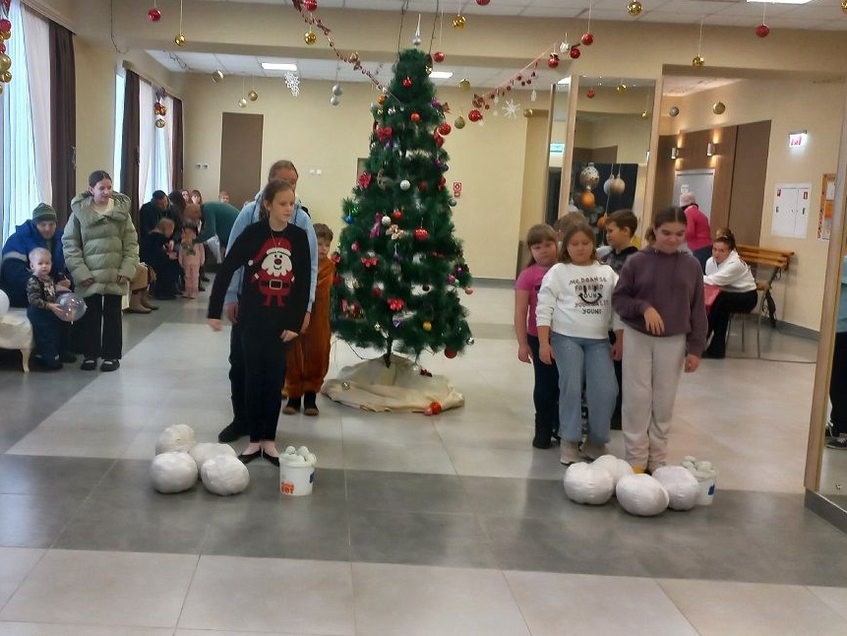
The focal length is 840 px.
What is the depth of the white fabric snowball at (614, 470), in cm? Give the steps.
Edge pixels: (590, 462), (633, 474)
True span ≈ 21.0 cm
Span in the image = √((633 - 590)² + (474 - 462)²) = 45 px
Distance from the camera = focal length · true span / span in the image = 840 · 21.0 / 45 = 392.0 cm
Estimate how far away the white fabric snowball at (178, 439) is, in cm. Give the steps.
Edge pixels: (155, 443), (196, 443)
True span ≈ 20.5 cm
Span in the image = 196 - 155 = 41 px
Distance from the camera = focal length · true span / span in the image = 840 · 20.5 / 41 = 420.0 cm
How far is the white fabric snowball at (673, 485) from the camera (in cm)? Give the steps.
Edge pixels: (667, 465), (690, 509)
True span ≈ 23.2 cm
Span in the image = √((690 - 667)² + (509 - 465)²) = 50 px
Distance from the camera = focal length · true span / span in the image = 840 · 23.2 / 50 = 389.8 cm
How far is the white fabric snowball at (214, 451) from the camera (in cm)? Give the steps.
Edge pixels: (192, 457), (230, 445)
True span ≈ 18.8 cm
Span in the image = √((230 - 192)² + (457 - 445)²) = 40 px
Distance from the camera = focal length · true span / span in the image = 840 · 18.8 / 40 = 394.8 cm
